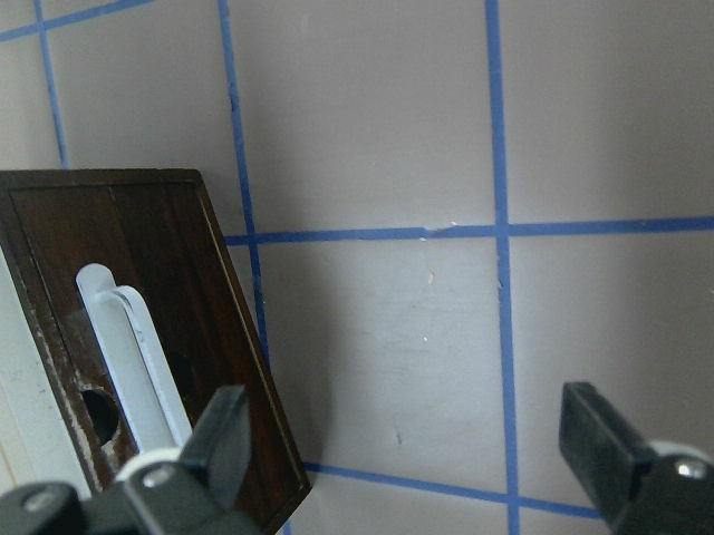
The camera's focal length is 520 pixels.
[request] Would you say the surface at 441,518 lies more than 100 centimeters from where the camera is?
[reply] no
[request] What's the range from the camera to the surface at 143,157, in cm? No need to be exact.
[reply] 53 centimeters
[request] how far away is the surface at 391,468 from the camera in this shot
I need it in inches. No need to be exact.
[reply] 19 inches
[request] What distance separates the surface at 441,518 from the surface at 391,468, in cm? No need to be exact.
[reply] 6 centimeters
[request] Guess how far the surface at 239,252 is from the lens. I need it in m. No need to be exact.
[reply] 0.51 meters
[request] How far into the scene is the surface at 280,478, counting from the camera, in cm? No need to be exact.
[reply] 49 centimeters
